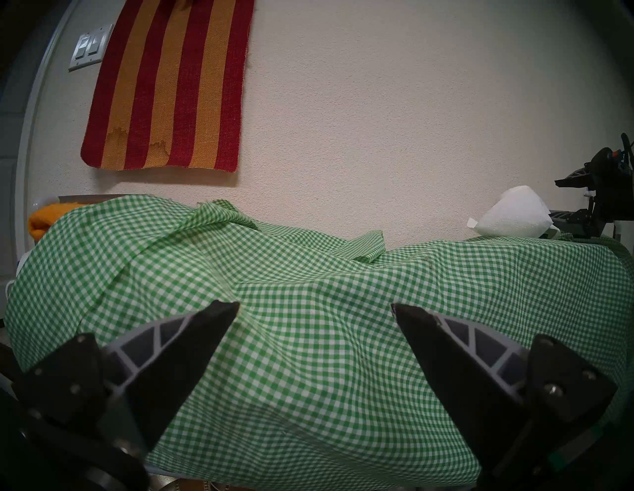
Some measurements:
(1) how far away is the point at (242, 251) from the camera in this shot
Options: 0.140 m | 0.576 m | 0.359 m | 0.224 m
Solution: 0.224 m
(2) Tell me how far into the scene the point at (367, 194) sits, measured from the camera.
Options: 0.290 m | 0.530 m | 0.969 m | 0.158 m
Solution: 0.530 m
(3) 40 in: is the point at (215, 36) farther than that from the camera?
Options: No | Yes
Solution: No
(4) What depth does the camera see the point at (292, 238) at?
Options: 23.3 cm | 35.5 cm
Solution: 35.5 cm
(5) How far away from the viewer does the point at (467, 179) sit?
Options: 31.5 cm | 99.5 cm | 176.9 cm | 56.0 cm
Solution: 56.0 cm
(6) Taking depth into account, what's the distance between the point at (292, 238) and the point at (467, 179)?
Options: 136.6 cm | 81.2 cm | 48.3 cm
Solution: 48.3 cm
